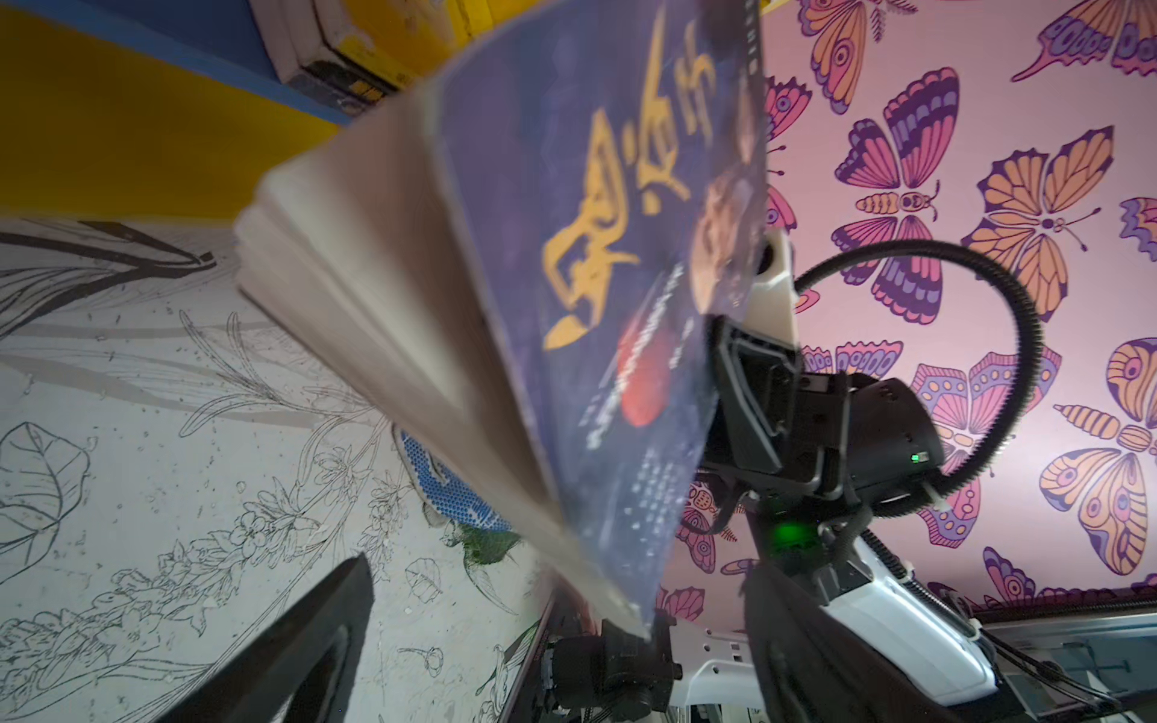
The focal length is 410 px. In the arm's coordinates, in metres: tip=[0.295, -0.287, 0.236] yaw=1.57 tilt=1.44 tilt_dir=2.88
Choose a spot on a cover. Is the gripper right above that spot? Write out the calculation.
Cover: pixel (600, 126)
Going straight down, the gripper lands at: (54, 692)
Offset right in the picture ≈ -0.064 m, ignoring height (the point only appears right of the landing spot because of the viewpoint)
Offset up in the picture ≈ 0.052 m
Picture right, in the arm's axes = (cos(yaw), sin(yaw)) = (cos(1.57), sin(1.57)) = (0.001, 1.000)
Picture up, in the arm's axes = (-sin(yaw), cos(yaw)) = (-1.000, 0.001)
Move = offset right * picture right + offset up * picture up = -0.064 * (0.001, 1.000) + 0.052 * (-1.000, 0.001) = (-0.052, -0.064) m
New position = tip + move = (0.295, -0.287) + (-0.052, -0.064) = (0.243, -0.351) m
Distance to move = sqrt((-0.052)^2 + (-0.064)^2) = 0.082 m
Lined up (within 0.02 m)? 0.082 >= 0.02, so no
